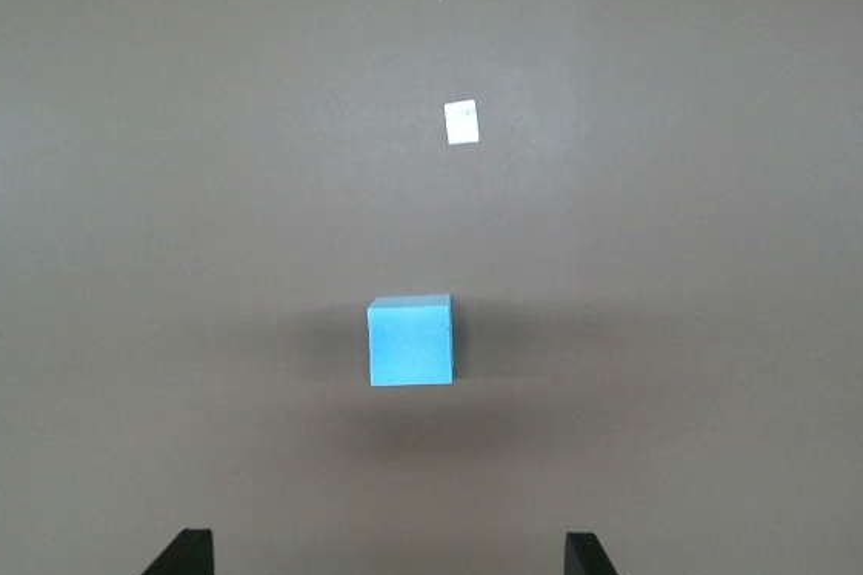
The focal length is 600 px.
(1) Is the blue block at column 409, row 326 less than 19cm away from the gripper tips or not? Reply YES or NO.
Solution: NO
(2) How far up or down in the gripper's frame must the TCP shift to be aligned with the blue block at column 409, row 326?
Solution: 3.2cm up
